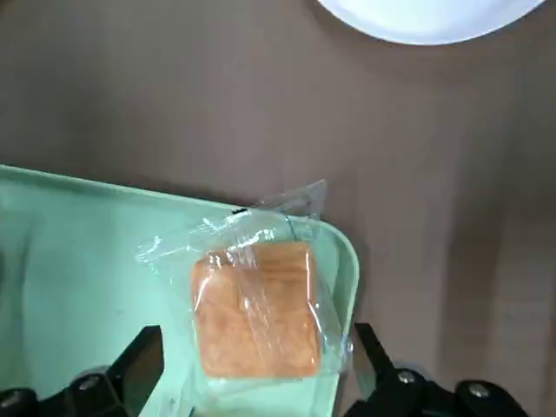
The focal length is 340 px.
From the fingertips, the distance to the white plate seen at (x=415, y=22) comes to twenty centimetres.
